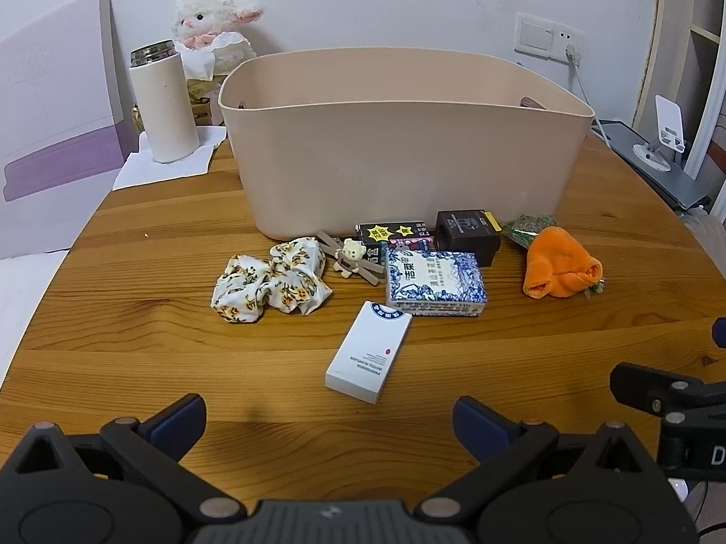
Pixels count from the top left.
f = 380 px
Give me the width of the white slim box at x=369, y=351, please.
The real-world width of the white slim box at x=369, y=351 is close to 3.1 centimeters.

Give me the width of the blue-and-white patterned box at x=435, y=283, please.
The real-world width of the blue-and-white patterned box at x=435, y=283 is close to 6.8 centimeters.

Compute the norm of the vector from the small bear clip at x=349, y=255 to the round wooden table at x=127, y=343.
The Euclidean distance from the small bear clip to the round wooden table measures 17.2 centimeters.

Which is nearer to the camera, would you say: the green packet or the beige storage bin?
Between the green packet and the beige storage bin, the one closer to the camera is the beige storage bin.

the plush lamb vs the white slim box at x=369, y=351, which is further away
Of the plush lamb and the white slim box at x=369, y=351, the more distant from the viewpoint is the plush lamb.

